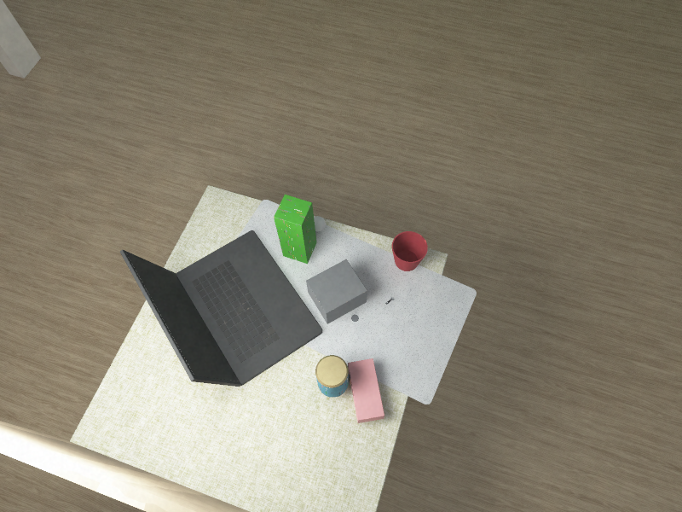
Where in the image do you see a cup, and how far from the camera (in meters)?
(408, 250), 1.426 meters

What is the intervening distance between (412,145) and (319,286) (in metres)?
1.276

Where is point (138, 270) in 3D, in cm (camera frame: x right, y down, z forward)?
(-45.8, 3.4, 119.0)

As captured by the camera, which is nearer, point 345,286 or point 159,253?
point 345,286

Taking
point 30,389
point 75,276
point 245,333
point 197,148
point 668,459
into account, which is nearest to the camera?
point 245,333

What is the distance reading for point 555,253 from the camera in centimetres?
212.5

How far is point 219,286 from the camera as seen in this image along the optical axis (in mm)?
1377

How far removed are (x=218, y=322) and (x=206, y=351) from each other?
0.127 meters

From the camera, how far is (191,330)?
121.9 cm

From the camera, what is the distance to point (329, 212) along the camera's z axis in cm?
222.6

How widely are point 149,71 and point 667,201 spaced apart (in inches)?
96.69

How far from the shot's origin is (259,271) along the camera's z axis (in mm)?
1395

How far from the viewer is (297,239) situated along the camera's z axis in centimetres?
130.4

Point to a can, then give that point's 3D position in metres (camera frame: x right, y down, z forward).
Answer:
[332, 375], at (-0.020, 0.266, 1.170)

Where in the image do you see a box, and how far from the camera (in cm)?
(296, 228), 125.4 cm

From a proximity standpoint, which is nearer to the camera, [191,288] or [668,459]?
[191,288]

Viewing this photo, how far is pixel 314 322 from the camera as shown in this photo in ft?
4.364

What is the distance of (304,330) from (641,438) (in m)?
1.294

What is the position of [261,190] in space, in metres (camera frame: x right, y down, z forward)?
(-0.345, -0.282, 2.279)

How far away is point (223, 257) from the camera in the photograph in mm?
1416
